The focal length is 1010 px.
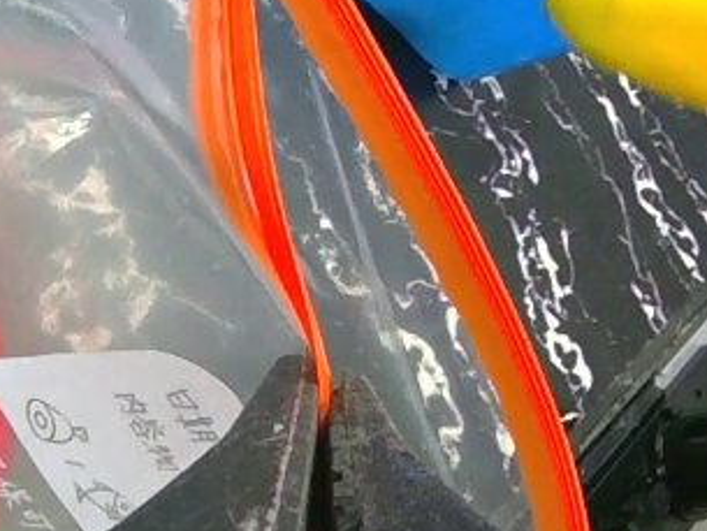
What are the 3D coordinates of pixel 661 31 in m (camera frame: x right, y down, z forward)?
(0.054, -0.041, 0.175)

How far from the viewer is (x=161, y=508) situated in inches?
3.49

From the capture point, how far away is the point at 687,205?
0.708m

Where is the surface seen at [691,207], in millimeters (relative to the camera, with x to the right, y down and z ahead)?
(239, -41, 713)

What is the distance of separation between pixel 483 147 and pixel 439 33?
0.256ft

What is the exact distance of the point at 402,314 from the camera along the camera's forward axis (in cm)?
50.6

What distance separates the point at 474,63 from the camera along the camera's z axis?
54.9cm

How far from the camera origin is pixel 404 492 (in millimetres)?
92

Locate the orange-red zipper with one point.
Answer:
[260,149]

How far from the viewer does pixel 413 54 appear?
0.564m

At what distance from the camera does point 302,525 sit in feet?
0.278

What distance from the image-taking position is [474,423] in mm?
522
